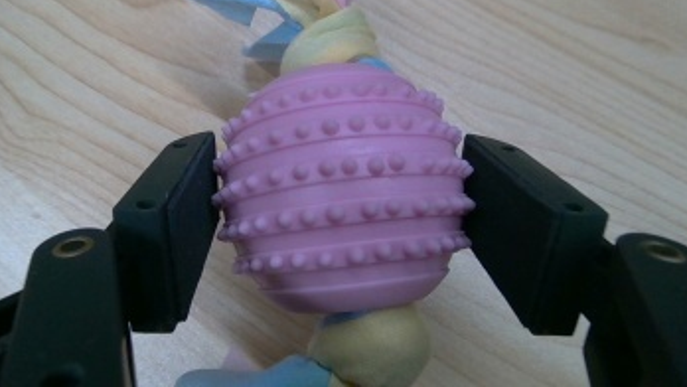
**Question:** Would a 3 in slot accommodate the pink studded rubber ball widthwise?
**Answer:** Yep.

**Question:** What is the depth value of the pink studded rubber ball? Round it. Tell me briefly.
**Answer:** About 3 in.

